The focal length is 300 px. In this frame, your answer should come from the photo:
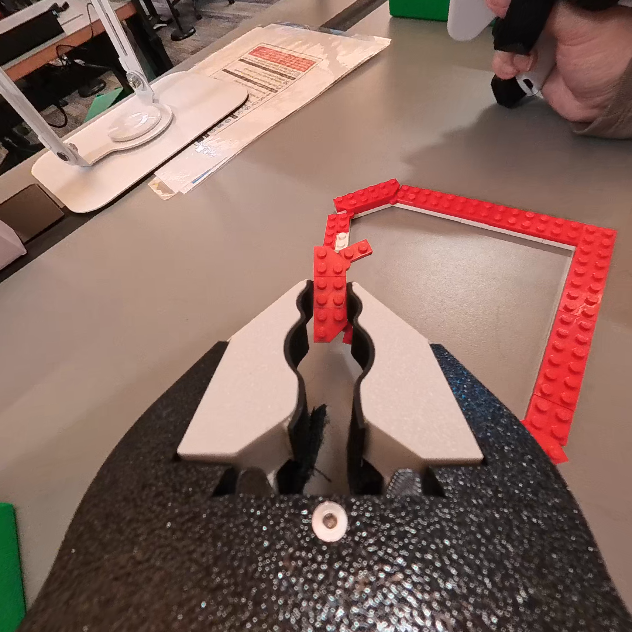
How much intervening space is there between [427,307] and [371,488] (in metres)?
0.100

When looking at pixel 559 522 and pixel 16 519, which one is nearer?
pixel 559 522

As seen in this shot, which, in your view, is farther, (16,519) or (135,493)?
(16,519)

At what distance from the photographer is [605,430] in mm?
126

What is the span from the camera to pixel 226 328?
0.635ft

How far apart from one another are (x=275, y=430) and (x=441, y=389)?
0.145ft

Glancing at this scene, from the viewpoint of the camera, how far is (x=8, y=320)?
0.239m

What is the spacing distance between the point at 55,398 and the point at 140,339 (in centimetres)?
6.0

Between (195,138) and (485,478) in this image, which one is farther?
(195,138)

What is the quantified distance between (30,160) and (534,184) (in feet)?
1.727

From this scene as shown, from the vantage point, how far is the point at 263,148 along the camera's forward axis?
0.931ft

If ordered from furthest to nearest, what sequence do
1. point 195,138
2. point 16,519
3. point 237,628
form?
point 195,138 > point 16,519 > point 237,628

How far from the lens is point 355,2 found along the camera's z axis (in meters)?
0.410

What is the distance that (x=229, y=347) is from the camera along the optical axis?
9.4 cm

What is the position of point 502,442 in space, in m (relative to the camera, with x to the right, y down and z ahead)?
(0.042, 0.028, 0.065)

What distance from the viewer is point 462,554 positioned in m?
0.045

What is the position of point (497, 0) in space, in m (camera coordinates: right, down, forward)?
(0.099, -0.171, 0.158)

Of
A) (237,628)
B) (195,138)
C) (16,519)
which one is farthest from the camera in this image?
(195,138)

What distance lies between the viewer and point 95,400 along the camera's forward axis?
18.8cm

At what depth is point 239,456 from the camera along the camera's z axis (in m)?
0.064

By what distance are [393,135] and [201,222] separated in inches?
7.11

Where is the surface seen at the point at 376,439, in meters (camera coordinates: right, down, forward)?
(0.014, 0.029, 0.068)

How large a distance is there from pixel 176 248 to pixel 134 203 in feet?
0.282
